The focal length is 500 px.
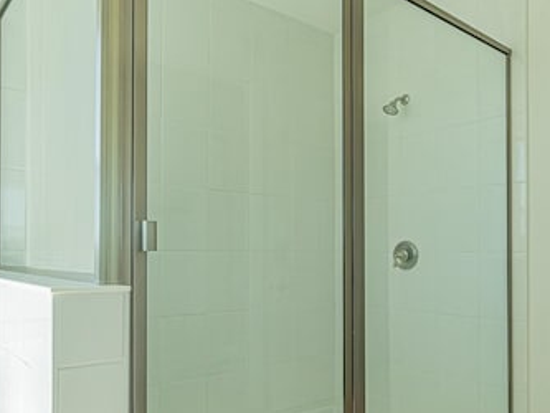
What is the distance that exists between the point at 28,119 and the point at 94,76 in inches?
23.6

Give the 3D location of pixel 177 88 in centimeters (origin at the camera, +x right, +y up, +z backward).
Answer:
(-26, 32, -151)

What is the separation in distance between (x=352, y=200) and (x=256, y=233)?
0.36 metres

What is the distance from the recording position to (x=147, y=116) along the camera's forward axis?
4.05 feet

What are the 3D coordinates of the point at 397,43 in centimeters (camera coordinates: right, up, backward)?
(47, 61, -192)

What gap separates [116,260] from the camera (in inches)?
44.1

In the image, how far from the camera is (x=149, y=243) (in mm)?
1165

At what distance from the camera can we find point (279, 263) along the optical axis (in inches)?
70.3

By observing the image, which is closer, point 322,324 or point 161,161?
point 161,161

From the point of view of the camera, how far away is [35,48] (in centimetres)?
166

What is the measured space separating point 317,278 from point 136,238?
0.76m

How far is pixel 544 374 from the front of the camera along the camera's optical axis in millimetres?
1956

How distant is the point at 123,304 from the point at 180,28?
91 cm

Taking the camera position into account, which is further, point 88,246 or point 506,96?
point 506,96

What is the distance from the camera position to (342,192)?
65.0 inches

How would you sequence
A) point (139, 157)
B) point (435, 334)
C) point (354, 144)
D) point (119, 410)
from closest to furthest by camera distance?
point (119, 410) → point (139, 157) → point (354, 144) → point (435, 334)

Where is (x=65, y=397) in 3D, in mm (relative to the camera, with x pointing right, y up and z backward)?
(-363, -340, -927)

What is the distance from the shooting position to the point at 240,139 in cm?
177

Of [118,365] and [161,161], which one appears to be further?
[161,161]

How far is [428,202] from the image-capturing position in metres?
2.02

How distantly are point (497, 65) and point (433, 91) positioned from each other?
39 cm

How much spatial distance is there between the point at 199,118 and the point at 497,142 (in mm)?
1336

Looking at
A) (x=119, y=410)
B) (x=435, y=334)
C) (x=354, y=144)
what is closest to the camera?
(x=119, y=410)
